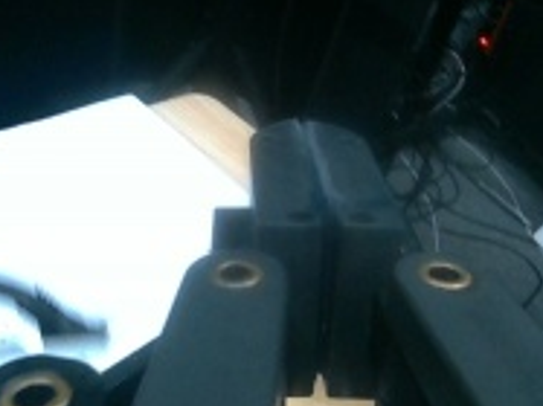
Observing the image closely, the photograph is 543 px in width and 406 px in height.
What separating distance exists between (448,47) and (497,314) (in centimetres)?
190.2

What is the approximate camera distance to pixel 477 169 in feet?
6.48

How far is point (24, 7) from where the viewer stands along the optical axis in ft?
3.19

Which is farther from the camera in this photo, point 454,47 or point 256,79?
point 454,47

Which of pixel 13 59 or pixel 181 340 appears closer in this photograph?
pixel 181 340

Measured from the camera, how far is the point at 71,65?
111.6 cm

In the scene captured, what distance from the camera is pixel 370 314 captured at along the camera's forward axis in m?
0.08

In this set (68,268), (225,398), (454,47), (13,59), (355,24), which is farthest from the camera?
(454,47)

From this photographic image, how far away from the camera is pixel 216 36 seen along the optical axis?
1.48 meters

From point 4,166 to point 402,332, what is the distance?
1.657 feet

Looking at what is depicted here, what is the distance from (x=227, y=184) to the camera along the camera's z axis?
567 millimetres

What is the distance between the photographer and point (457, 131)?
2060 mm

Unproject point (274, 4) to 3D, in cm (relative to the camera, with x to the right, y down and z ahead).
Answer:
(0.7, -47.1, 146.5)

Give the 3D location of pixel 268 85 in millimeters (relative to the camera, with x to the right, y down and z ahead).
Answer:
(-8, -301, 1598)

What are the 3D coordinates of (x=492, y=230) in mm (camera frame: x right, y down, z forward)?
(608, 74, 1770)

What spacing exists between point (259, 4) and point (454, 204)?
2.634ft

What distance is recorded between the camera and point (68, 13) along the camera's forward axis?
1.05 meters

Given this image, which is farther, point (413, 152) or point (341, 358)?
point (413, 152)

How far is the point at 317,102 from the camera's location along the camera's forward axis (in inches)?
66.30

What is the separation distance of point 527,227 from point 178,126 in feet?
4.69

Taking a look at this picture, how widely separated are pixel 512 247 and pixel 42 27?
1317 mm

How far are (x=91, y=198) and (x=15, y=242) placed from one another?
0.07 m

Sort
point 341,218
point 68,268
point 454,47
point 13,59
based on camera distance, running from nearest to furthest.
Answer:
point 341,218 < point 68,268 < point 13,59 < point 454,47
